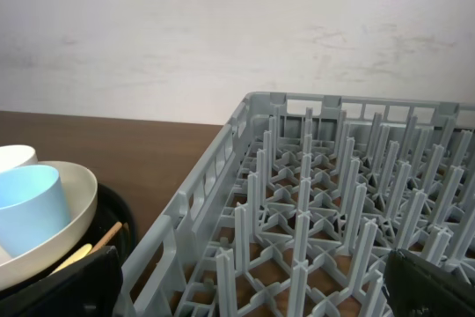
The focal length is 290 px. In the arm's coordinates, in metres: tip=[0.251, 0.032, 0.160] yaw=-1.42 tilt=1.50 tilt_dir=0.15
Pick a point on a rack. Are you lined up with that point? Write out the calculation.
Rack: at (344, 194)
Going straight down, the gripper lands: below the image
Gap right in the image ≈ 0.109 m
Gap up in the image ≈ 0.218 m
Image right, in the arm's axes = (cos(yaw), sin(yaw)) = (cos(-1.42), sin(-1.42)) = (0.150, -0.989)
Image up, in the arm's axes = (-sin(yaw), cos(yaw)) = (0.989, 0.150)
Move = gap right × image right + gap up × image up = 0.109 × (0.150, -0.989) + 0.218 × (0.989, 0.150) = (0.232, -0.075) m
Target = tip + move = (0.251, 0.032) + (0.232, -0.075) = (0.483, -0.043) m
Distance to move = √(0.232² + (-0.075)²) = 0.244 m
Lined up (within 0.02 m)? 0.244 ≥ 0.02, so no
